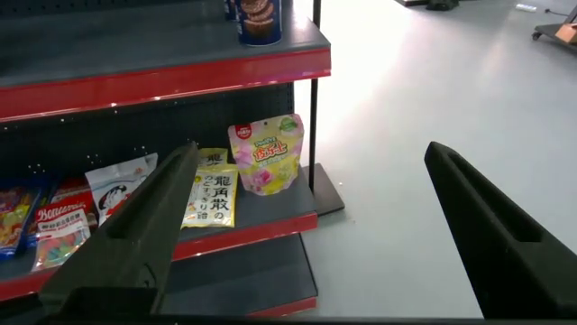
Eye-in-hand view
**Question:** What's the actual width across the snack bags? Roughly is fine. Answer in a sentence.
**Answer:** In reality, the snack bags is 156 millimeters wide.

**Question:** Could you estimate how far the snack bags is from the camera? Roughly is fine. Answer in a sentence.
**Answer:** The distance from the camera to the snack bags is 684 millimeters.

